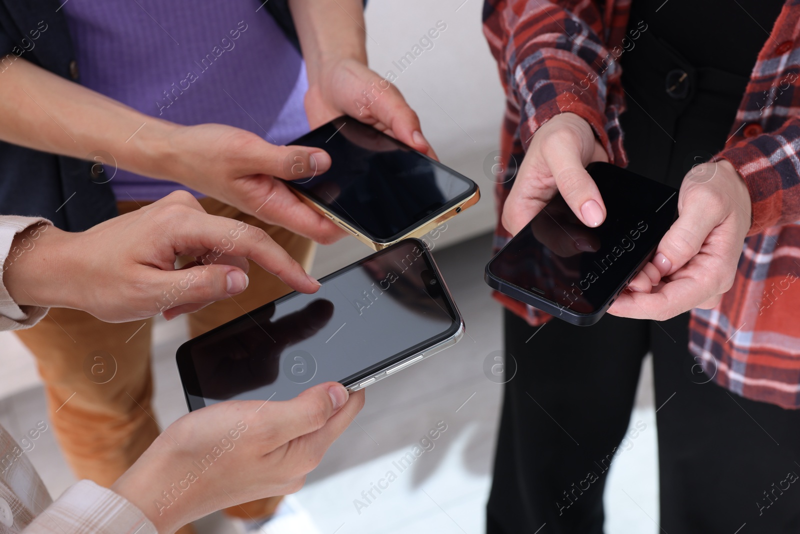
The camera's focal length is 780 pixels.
less depth (the smartphone at 328,332 vs the gold-edged smartphone at 381,185): The smartphone
the smartphone at 328,332 distance from the gold-edged smartphone at 381,185: 4.3 inches
pixel 709,393 to pixel 10,351 dist: 22.6 inches
